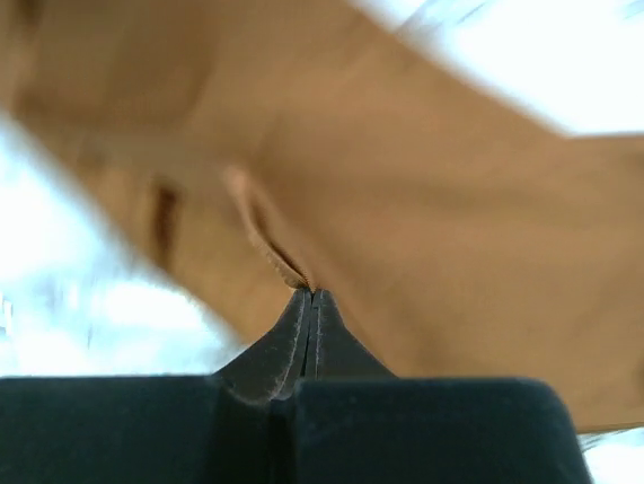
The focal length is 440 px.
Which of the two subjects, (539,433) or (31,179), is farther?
(31,179)

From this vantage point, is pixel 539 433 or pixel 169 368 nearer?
pixel 539 433

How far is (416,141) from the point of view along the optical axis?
0.267 meters

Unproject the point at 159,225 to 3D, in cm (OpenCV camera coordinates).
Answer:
(-9.7, -1.0, 26.7)

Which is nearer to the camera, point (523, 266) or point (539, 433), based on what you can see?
point (539, 433)

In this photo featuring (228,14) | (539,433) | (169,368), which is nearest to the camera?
(539,433)

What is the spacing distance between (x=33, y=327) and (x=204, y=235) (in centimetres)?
12.4

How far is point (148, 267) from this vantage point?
0.274 meters

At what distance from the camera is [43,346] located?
10.95 inches

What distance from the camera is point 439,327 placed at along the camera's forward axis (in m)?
0.275

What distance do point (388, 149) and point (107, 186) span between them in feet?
0.557

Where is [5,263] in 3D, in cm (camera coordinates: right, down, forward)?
(-19.5, 1.3, 27.4)

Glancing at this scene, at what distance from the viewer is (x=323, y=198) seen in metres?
0.268

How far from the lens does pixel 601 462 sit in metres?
0.285

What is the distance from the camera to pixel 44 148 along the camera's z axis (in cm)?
26.7

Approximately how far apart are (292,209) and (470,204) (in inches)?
4.30

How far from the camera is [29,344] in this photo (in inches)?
10.94

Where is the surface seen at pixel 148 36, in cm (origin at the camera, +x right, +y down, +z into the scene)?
(-10.0, -11.8, 25.5)

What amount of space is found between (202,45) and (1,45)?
0.114 meters

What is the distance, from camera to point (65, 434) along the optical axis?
0.105 ft

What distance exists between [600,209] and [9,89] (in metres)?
0.364

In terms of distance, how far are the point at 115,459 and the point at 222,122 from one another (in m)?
0.253

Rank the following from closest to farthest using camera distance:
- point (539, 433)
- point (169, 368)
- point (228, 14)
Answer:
point (539, 433) → point (228, 14) → point (169, 368)
